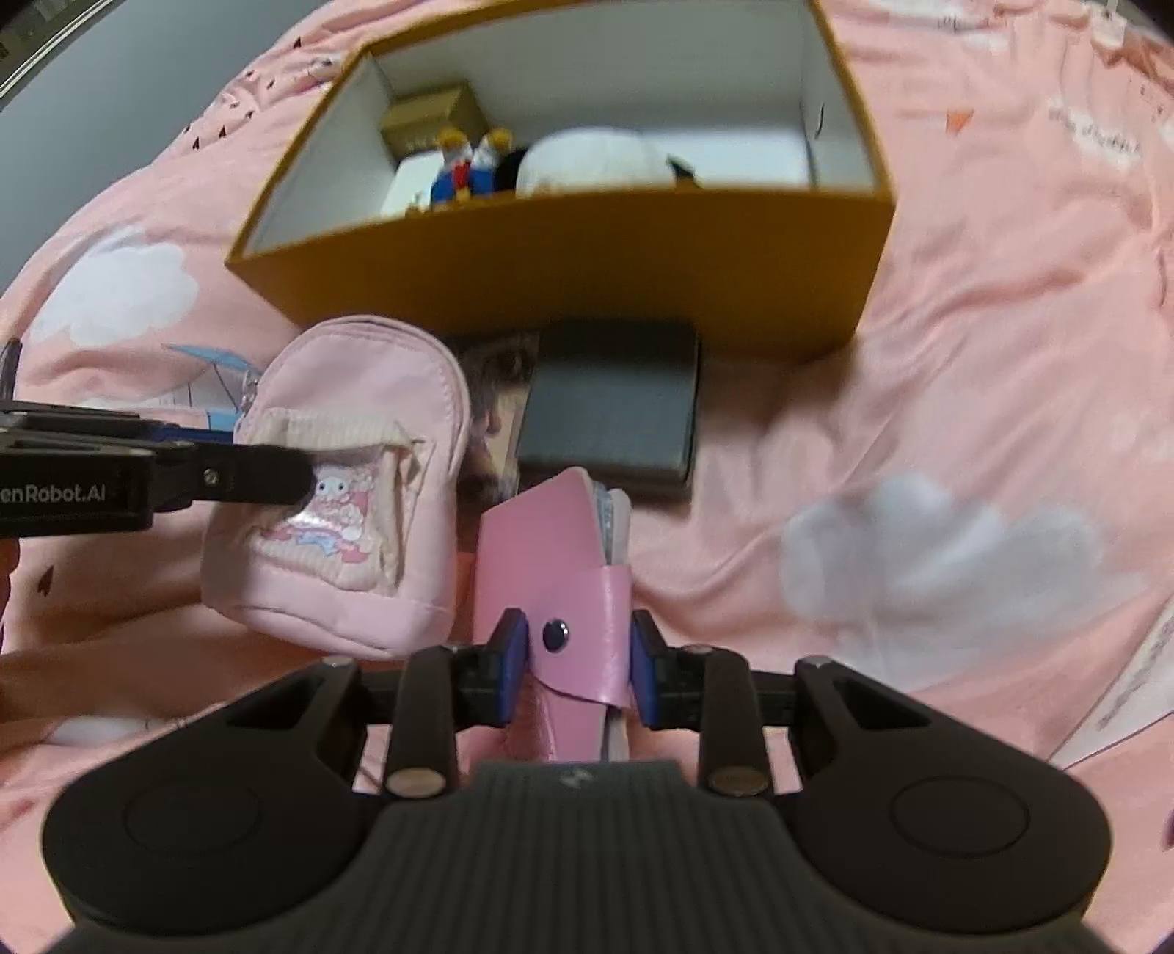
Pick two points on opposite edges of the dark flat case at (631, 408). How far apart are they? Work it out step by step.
Actual size: about 7.2 cm
Opposite edges: (526, 399), (695, 414)
Apparent size = sqrt((695 - 526)^2 + (414 - 399)^2) = 170 px
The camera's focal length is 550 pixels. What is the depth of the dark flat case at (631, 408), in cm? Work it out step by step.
Depth = focal length * actual size / apparent size = 550 * 7.2 / 170 = 23.3 cm
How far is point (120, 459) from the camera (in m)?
0.097
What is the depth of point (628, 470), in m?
0.219
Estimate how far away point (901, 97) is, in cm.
29.7
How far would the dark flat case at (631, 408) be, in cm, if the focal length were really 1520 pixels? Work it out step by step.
Depth = focal length * actual size / apparent size = 1520 * 7.2 / 170 = 64.4 cm
